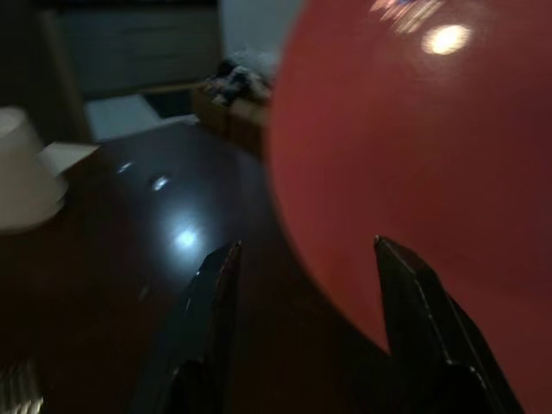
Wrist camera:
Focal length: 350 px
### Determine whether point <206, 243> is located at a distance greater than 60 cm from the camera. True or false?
False

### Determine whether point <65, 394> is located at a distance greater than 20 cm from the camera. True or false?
True

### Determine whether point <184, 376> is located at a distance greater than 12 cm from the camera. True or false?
False

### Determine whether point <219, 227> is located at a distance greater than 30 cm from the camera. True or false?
True

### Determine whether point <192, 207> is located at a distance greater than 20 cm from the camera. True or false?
True

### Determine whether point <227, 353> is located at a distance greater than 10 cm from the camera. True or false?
False

